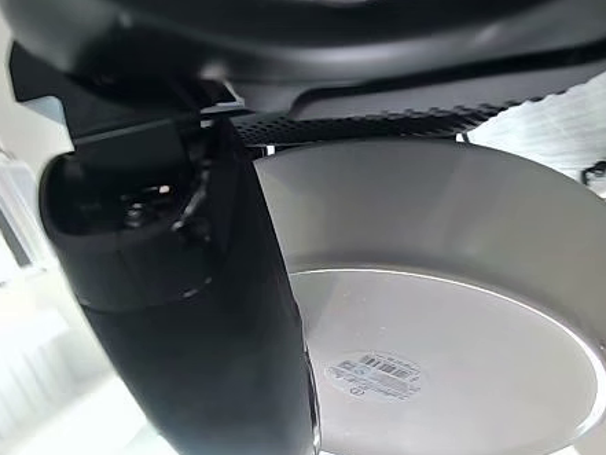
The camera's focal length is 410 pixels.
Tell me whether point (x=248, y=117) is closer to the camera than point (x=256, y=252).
No

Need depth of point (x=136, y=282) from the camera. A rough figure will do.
5cm

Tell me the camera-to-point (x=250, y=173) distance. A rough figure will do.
6cm

